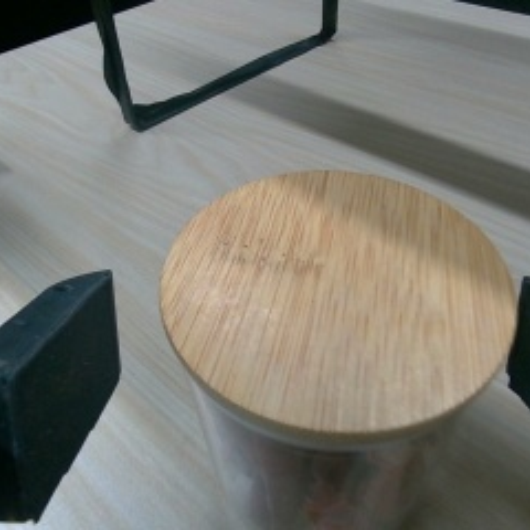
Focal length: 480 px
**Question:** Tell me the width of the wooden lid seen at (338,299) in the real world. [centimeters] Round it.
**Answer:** 6 cm.

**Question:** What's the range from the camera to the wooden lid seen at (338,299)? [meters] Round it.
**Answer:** 0.09 m.

